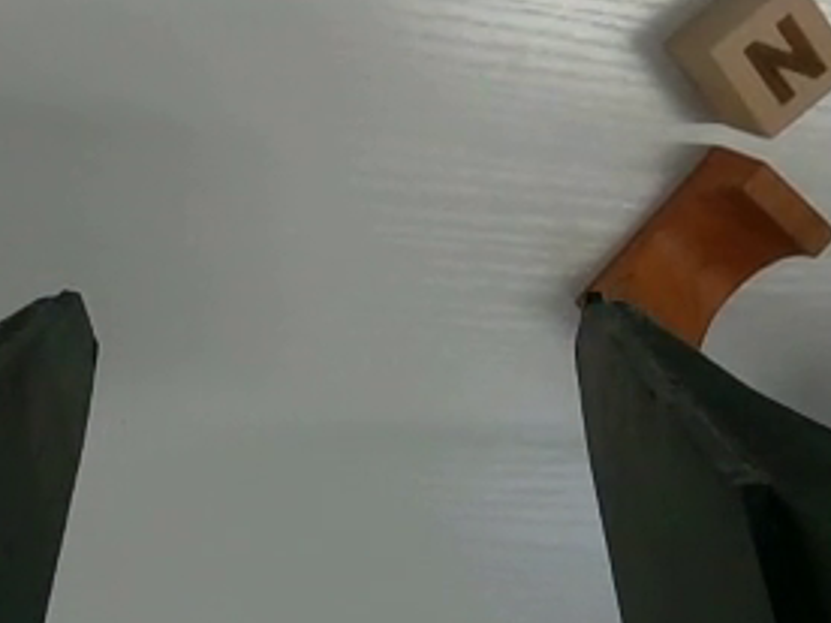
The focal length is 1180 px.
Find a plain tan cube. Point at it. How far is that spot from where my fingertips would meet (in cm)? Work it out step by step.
Where the fingertips would meet: at (328, 320), depth ~ 14.9 cm
Plain tan cube: at (763, 49), depth ~ 29.3 cm
Ahead = object depth - fingertip depth = 29.3 - 14.9 = 14.4 cm
Right of the fingertips ~ 10.2 cm
Down from the fingertips ~ -4.9 cm
Straight-line distance = sqrt(ahead**2 + right**2 + down**2) = sqrt(14.4**2 + 10.2**2 + (-4.9)**2) = 18.3 cm
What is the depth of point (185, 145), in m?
0.308
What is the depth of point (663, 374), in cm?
11.1
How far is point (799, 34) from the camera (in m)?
0.294
